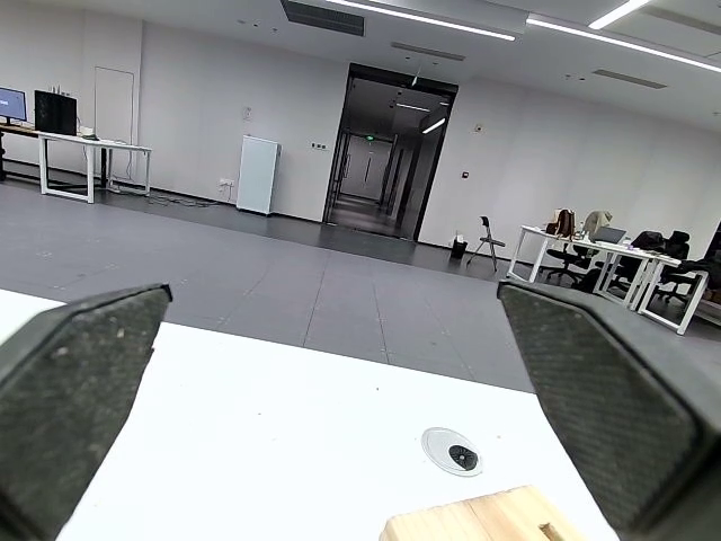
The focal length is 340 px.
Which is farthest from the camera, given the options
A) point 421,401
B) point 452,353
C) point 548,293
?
point 452,353

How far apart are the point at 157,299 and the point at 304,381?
0.319 meters

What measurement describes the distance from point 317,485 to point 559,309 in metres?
0.265

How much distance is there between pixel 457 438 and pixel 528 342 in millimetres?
318

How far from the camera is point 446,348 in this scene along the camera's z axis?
6.485 feet

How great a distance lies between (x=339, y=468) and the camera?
29.2 cm

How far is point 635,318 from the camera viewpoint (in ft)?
0.214

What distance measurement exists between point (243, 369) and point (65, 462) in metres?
0.345

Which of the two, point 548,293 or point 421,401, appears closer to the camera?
point 548,293

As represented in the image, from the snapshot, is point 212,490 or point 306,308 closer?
point 212,490

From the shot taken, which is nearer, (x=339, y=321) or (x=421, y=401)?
(x=421, y=401)

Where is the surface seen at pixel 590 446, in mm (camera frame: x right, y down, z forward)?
(45, 31, 64)

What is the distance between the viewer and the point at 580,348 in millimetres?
67

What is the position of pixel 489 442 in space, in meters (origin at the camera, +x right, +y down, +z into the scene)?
(0.145, 0.170, 0.359)

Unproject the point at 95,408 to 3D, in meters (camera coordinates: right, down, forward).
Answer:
(-0.052, 0.026, 0.069)

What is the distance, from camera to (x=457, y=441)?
352mm

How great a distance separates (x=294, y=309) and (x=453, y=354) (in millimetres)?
982

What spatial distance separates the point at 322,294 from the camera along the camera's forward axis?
2472 mm

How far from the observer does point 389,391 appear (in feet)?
1.317

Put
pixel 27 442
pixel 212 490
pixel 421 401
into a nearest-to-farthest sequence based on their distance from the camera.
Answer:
pixel 27 442
pixel 212 490
pixel 421 401

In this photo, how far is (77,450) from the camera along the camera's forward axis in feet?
0.213

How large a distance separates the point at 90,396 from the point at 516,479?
36.5cm

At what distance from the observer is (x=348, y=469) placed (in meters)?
0.293
